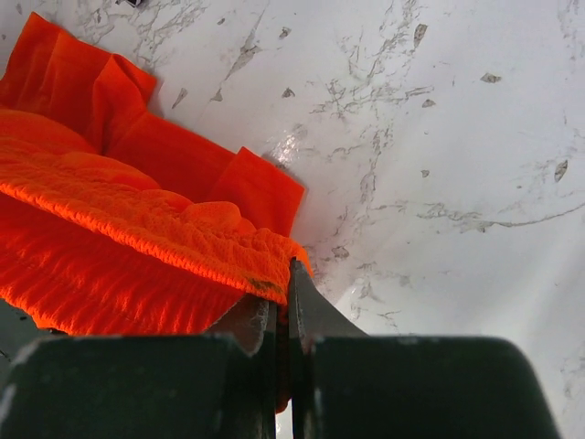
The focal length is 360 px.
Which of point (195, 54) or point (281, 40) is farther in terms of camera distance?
point (195, 54)

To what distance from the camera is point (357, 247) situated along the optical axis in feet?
0.869

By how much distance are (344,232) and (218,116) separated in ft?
0.457

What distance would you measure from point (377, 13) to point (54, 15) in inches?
12.09

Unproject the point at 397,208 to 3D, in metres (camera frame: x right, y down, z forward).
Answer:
(0.076, -0.009, 0.255)

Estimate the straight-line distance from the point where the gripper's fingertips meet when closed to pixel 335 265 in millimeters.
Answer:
128

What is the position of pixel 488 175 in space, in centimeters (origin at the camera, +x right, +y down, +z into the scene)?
(13.2, -3.0, 23.6)

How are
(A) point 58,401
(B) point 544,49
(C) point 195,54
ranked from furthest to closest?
(C) point 195,54
(B) point 544,49
(A) point 58,401

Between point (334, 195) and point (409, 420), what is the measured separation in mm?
242

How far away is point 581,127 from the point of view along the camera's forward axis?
21.9 cm

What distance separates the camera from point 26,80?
347 mm

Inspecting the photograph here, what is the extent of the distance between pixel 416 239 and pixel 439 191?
0.036m

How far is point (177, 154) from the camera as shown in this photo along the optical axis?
0.965 feet

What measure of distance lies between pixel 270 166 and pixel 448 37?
151 millimetres

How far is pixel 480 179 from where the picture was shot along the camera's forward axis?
0.238m

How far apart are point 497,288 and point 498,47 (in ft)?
0.520

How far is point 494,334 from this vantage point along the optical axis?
24.0 cm

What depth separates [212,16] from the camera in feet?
0.953

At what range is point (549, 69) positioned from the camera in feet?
0.729

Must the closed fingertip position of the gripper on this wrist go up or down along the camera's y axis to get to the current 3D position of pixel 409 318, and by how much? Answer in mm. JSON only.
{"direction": "down", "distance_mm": 50}

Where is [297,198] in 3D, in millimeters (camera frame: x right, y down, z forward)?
(5, -17, 272)

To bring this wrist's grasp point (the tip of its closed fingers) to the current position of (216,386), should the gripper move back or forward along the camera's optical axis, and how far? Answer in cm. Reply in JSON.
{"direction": "back", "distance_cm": 11.5}

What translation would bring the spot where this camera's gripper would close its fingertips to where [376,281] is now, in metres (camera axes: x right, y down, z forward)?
(0.065, 0.024, 0.113)

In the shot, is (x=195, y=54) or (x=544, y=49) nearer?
(x=544, y=49)

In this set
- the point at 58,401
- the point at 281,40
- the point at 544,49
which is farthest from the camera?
the point at 281,40

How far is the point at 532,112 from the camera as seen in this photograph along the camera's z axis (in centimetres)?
22.6
